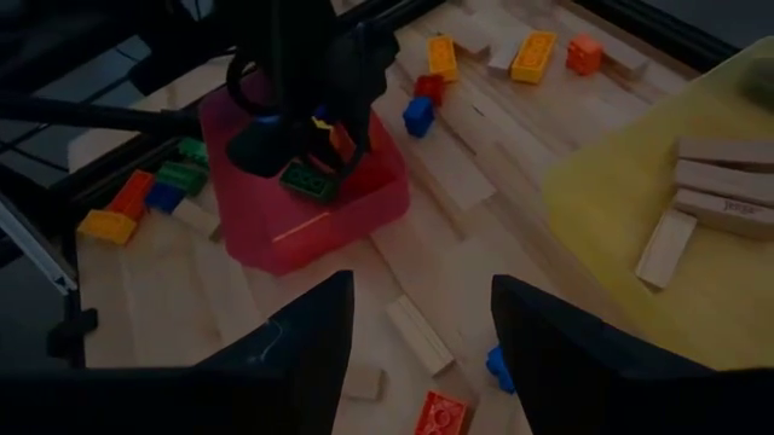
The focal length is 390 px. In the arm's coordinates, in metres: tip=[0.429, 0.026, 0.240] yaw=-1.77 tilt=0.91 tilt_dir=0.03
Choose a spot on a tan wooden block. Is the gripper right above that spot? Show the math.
Tan wooden block: at (745, 186)
Spot straight below the gripper: (489, 386)
Offset right in the picture ≈ 0.222 m
Offset up in the picture ≈ 0.141 m
Picture right, in the arm's axes = (cos(yaw), sin(yaw)) = (cos(-1.77), sin(-1.77)) = (-0.198, -0.980)
Picture up, in the arm's axes = (-sin(yaw), cos(yaw)) = (0.980, -0.198)
Move = offset right × picture right + offset up × picture up = 0.222 × (-0.198, -0.980) + 0.141 × (0.980, -0.198) = (0.094, -0.245) m
New position = tip + move = (0.429, 0.026) + (0.094, -0.245) = (0.523, -0.219) m
Length of the move = √(0.094² + (-0.245)²) = 0.262 m
Lined up (within 0.02 m)? 0.262 ≥ 0.02, so no
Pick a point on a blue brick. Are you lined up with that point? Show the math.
Blue brick: at (417, 115)
Spot straight below the gripper: (489, 386)
Offset right in the picture ≈ -0.043 m
Offset up in the picture ≈ 0.277 m
Picture right, in the arm's axes = (cos(yaw), sin(yaw)) = (cos(-1.77), sin(-1.77)) = (-0.198, -0.980)
Picture up, in the arm's axes = (-sin(yaw), cos(yaw)) = (0.980, -0.198)
Move = offset right × picture right + offset up × picture up = -0.043 × (-0.198, -0.980) + 0.277 × (0.980, -0.198) = (0.280, -0.013) m
New position = tip + move = (0.429, 0.026) + (0.280, -0.013) = (0.709, 0.013) m
Length of the move = √(0.280² + (-0.013)²) = 0.280 m
Lined up (within 0.02 m)? 0.280 ≥ 0.02, so no
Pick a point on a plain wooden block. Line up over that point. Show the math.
Plain wooden block: at (673, 231)
Spot straight below the gripper: (489, 386)
Offset right in the picture ≈ 0.165 m
Offset up in the picture ≈ 0.115 m
Picture right, in the arm's axes = (cos(yaw), sin(yaw)) = (cos(-1.77), sin(-1.77)) = (-0.198, -0.980)
Picture up, in the arm's axes = (-sin(yaw), cos(yaw)) = (0.980, -0.198)
Move = offset right × picture right + offset up × picture up = 0.165 × (-0.198, -0.980) + 0.115 × (0.980, -0.198) = (0.080, -0.184) m
New position = tip + move = (0.429, 0.026) + (0.080, -0.184) = (0.509, -0.158) m
Length of the move = √(0.080² + (-0.184)²) = 0.201 m
Lined up before the move (within 0.02 m)? 0.201 ≥ 0.02, so no
